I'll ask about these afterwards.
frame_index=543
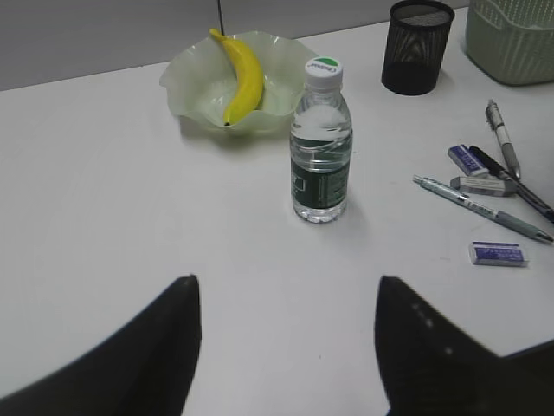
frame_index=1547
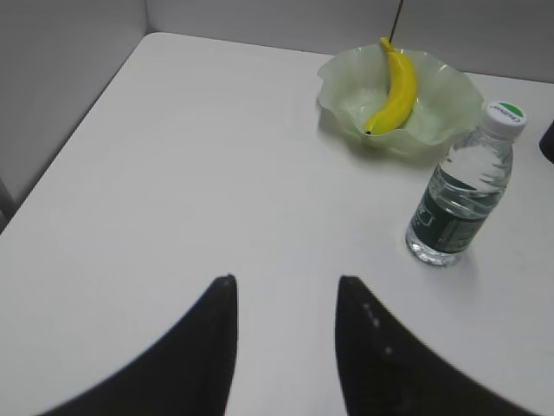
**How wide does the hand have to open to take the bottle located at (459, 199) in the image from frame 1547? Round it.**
6 centimetres

